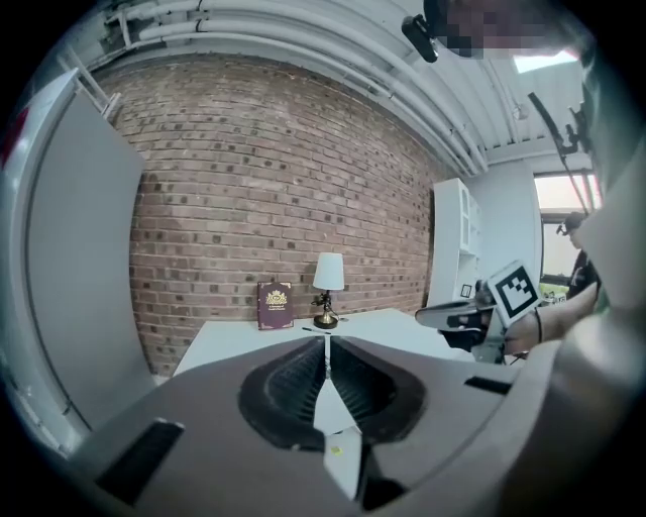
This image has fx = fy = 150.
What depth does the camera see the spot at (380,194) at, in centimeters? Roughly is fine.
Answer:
Somewhere near 101 cm.
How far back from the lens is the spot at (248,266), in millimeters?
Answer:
Roughly 694 mm.
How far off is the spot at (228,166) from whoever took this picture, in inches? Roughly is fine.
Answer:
I'd estimate 24 in.
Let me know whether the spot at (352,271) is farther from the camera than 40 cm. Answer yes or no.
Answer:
yes
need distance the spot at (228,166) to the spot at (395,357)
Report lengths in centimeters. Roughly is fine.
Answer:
Somewhere around 90 cm.
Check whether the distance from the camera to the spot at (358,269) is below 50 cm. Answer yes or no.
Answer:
no
